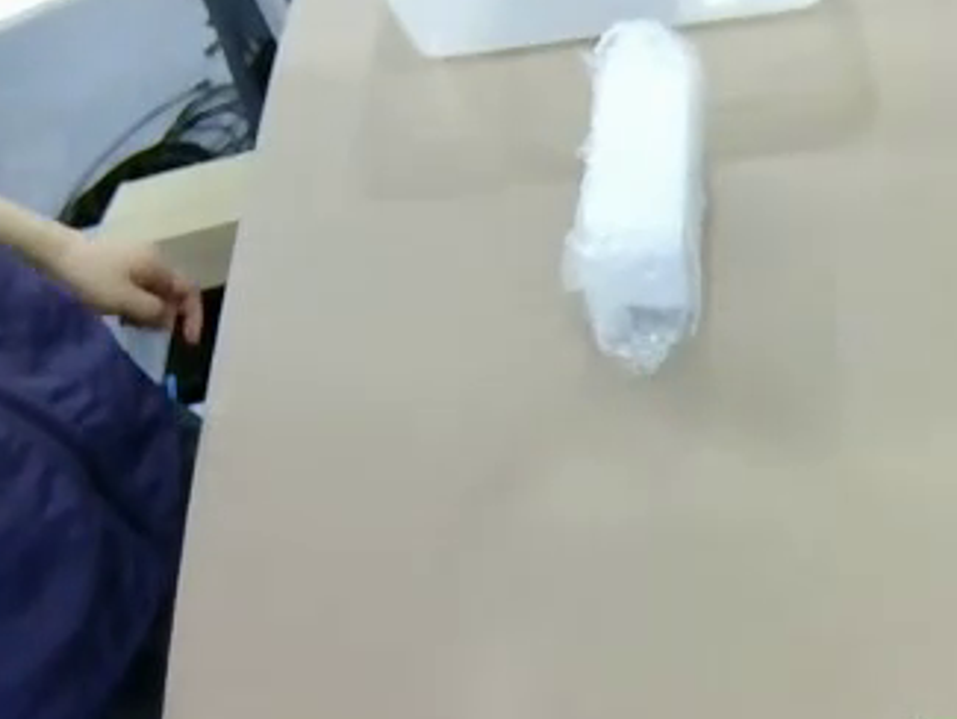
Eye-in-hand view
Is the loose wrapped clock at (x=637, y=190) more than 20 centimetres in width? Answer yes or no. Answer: no
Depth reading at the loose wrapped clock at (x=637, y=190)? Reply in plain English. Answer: Measured from the camera, the loose wrapped clock at (x=637, y=190) is 52.9 centimetres away.
